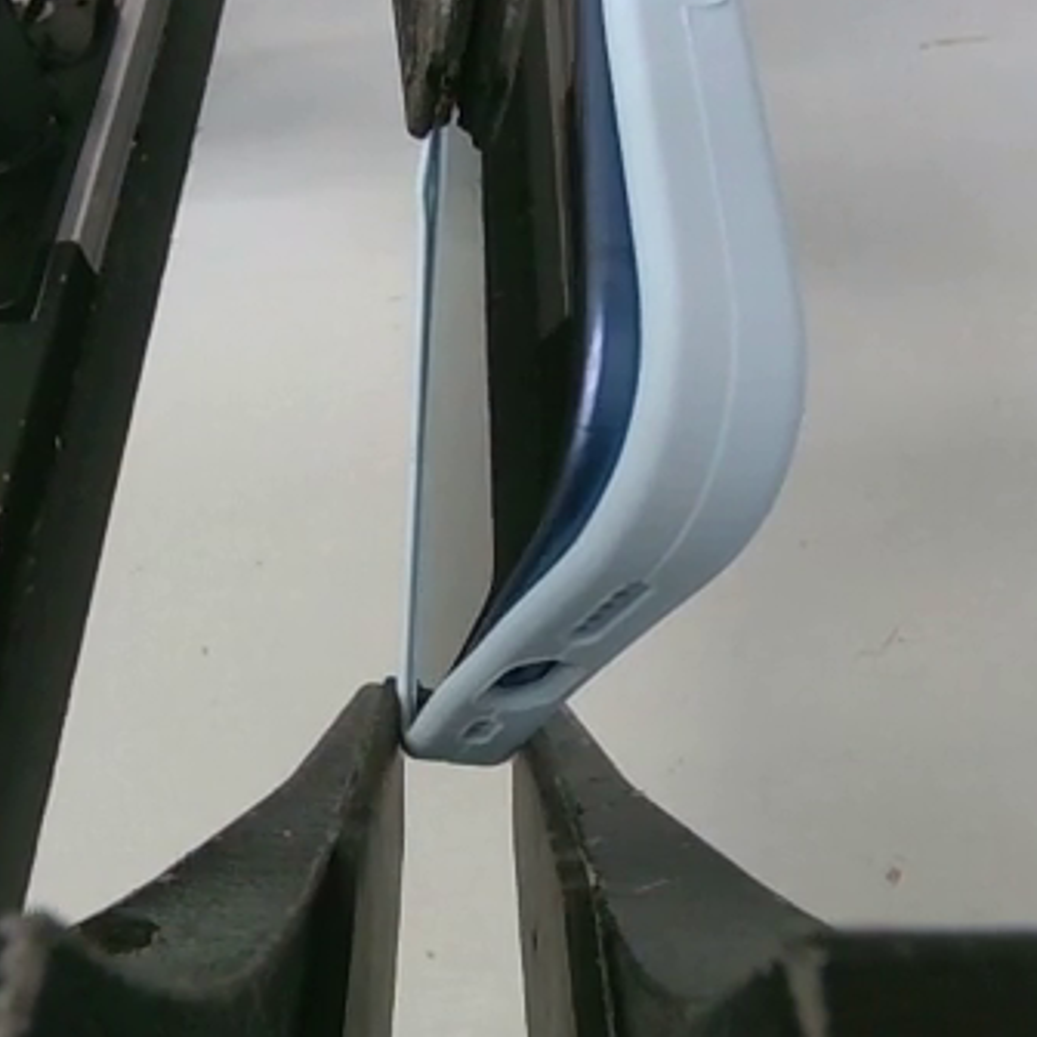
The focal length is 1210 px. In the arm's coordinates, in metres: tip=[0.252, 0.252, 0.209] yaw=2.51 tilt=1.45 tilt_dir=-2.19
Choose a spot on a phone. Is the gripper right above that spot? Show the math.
Phone: at (609, 399)
Going straight down, the gripper lands at: (556, 1033)
Offset right in the image ~ 0.020 m
Offset up in the image ~ -0.012 m, ignoring height (the point only appears above the landing spot because of the viewpoint)
Image right, in the arm's axes = (cos(yaw), sin(yaw)) = (cos(2.51), sin(2.51)) = (-0.807, 0.590)
Image up, in the arm's axes = (-sin(yaw), cos(yaw)) = (-0.590, -0.807)
Move = offset right * image right + offset up * image up = 0.020 * (-0.807, 0.590) + (-0.012) * (-0.590, -0.807) = (-0.009, 0.021) m
New position = tip + move = (0.252, 0.252) + (-0.009, 0.021) = (0.243, 0.273) m
Length of the move = sqrt((-0.009)**2 + 0.021**2) = 0.023 m
Lined up (within 0.02 m)? 0.023 >= 0.02, so no
